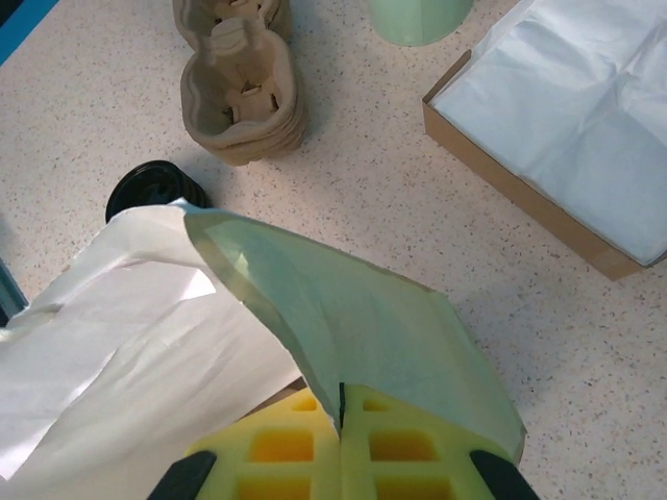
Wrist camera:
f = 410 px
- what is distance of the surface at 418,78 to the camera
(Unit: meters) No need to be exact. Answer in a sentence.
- It's about 0.40 metres away.
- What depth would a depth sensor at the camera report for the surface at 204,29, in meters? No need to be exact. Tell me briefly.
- About 0.40 metres.
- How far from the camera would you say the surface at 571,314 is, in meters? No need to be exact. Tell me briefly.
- Around 0.33 metres.
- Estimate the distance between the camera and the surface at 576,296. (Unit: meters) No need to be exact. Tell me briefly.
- Close to 0.33 metres.
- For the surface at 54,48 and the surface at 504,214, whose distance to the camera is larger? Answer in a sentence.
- The surface at 54,48 is further.
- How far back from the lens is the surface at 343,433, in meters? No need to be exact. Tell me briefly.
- Approximately 0.07 metres.
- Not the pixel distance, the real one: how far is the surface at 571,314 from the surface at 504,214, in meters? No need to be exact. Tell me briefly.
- Around 0.10 metres.
